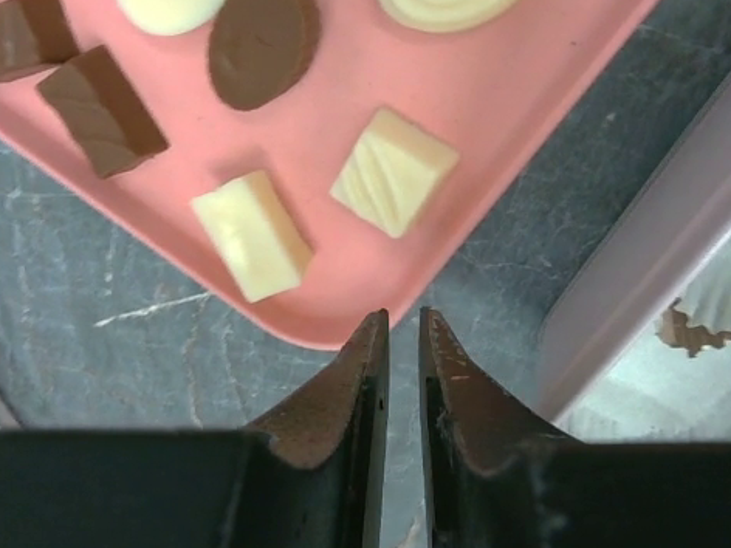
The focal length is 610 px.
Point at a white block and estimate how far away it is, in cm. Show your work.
Position in the image: (265, 253)
Edge pixels: (225, 184), (287, 290)
Span in pixels = √((287 - 225)² + (290 - 184)²) = 123 px
Real span ≈ 3.6 cm
Distance from the camera = focal length × real span / span in pixels = 610 × 3.6 / 123 = 17.9 cm
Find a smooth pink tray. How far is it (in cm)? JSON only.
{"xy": [491, 87], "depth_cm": 15.6}
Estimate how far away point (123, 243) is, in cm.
21.7
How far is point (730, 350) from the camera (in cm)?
16.6
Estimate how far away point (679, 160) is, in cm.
14.6
